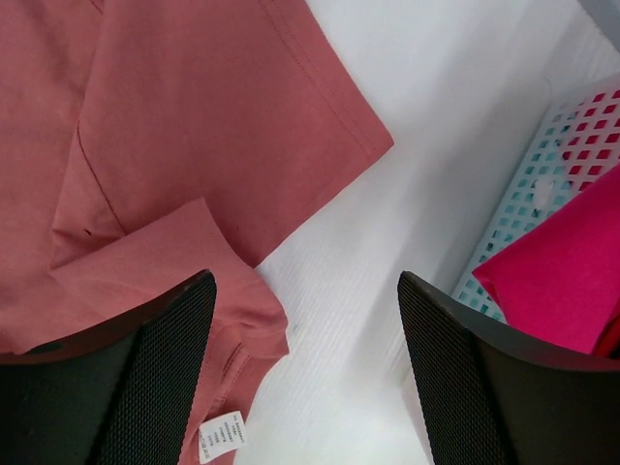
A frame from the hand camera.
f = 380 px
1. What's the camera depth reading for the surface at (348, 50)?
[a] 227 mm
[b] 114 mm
a
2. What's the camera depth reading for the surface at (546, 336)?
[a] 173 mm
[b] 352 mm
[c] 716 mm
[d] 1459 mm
a
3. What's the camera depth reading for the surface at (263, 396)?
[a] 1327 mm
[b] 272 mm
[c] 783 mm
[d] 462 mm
b
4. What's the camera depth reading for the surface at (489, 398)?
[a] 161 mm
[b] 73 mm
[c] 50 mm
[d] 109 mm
b
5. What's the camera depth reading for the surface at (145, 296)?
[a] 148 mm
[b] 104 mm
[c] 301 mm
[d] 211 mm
d
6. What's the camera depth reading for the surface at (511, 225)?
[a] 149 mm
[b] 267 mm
b
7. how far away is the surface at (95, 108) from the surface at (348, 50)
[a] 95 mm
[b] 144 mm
b
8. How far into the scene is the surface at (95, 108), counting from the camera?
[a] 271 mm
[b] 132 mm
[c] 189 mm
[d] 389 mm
c
